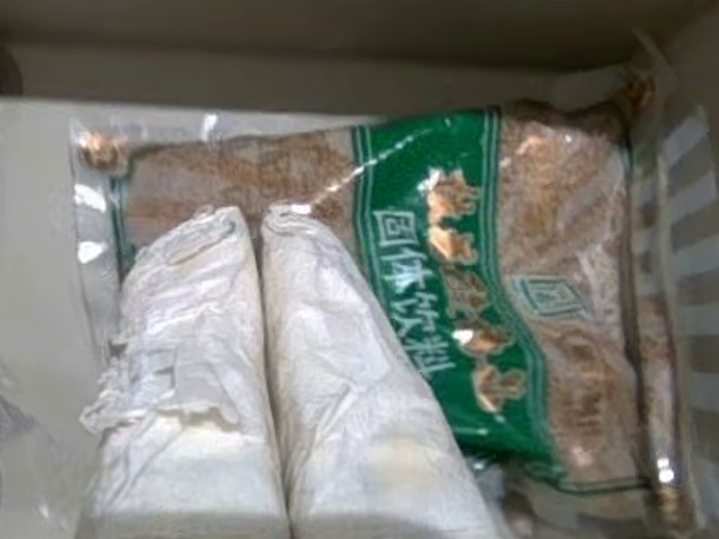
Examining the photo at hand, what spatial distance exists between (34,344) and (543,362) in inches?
9.06

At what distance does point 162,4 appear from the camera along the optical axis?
0.496 meters

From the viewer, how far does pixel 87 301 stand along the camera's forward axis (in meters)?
0.498

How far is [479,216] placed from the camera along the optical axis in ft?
1.677

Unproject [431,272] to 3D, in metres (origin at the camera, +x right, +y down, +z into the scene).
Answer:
(0.029, 0.002, 0.488)

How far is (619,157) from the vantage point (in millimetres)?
538

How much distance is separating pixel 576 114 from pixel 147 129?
205 mm

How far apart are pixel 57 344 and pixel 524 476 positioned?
0.719ft

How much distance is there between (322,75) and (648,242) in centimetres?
17.4

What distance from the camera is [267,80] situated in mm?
545

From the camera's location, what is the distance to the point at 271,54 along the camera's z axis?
548 millimetres

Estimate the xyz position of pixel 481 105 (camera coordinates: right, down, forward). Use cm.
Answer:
(5.7, -8.1, 55.8)

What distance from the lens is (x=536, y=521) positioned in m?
0.516

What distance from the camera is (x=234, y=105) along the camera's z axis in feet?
1.766

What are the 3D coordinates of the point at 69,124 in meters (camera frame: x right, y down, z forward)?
(-0.146, -0.073, 0.524)

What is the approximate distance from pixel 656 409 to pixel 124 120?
0.281m

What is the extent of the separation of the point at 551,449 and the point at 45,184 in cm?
26.5

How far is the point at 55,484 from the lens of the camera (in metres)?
0.474
